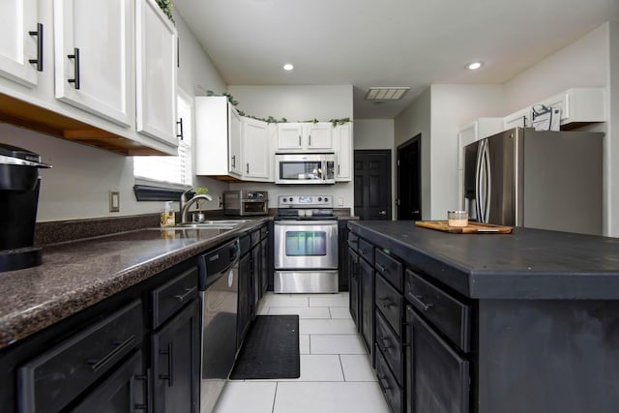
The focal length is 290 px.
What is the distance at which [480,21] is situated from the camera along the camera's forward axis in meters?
2.73

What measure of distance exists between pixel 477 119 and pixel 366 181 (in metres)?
2.22

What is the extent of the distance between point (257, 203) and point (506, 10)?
3232 mm

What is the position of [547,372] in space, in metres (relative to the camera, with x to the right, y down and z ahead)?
(0.57, 0.40, 0.68)

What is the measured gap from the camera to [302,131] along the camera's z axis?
3922mm

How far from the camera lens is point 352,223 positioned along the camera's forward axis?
2.21 meters

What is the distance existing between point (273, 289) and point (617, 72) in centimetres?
415

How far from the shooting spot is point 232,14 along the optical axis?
257 cm

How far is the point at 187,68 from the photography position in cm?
274

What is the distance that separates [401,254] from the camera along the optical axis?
3.68 ft

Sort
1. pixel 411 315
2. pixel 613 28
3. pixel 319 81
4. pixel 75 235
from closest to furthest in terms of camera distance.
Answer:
pixel 411 315 → pixel 75 235 → pixel 613 28 → pixel 319 81

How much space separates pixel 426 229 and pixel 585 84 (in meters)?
2.83

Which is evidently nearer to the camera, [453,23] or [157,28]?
[157,28]

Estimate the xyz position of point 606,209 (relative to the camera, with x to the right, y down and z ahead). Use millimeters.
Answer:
(2930, 29, 2820)

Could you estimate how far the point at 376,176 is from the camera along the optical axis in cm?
570

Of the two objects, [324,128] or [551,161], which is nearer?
[551,161]

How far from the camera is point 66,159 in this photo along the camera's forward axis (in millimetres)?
1334

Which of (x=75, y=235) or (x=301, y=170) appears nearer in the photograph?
(x=75, y=235)

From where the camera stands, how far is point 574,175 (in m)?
2.79

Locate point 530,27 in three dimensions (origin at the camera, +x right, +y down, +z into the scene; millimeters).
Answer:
(2180, -1765, 2824)

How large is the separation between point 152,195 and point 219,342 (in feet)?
3.79

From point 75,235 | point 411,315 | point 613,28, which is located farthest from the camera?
point 613,28

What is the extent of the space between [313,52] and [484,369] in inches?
133
